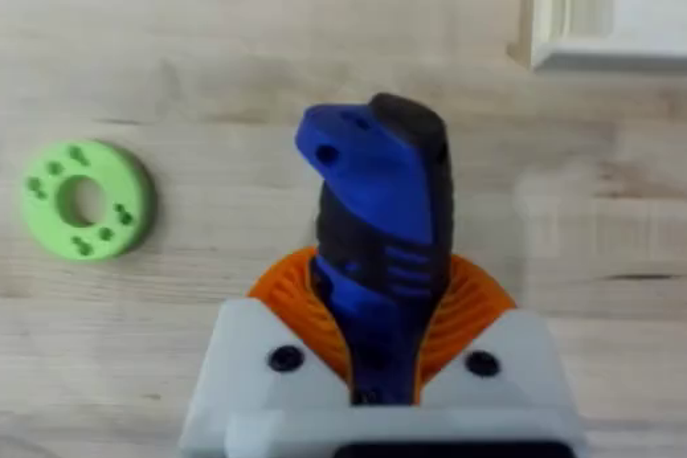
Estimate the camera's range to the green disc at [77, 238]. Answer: Maybe 35.3 centimetres.
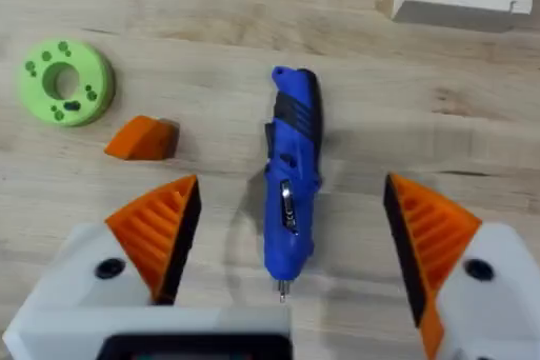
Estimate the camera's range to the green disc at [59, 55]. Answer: Maybe 38.2 centimetres.
